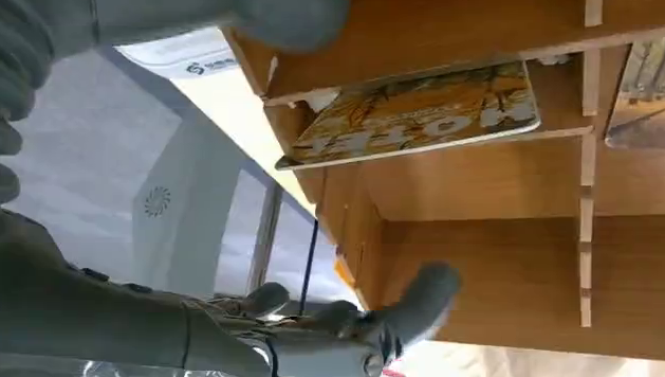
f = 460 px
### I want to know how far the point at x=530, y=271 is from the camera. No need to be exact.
22 centimetres

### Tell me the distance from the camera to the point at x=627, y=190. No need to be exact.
20 centimetres

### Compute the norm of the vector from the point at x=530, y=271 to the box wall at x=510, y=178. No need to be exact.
5 centimetres

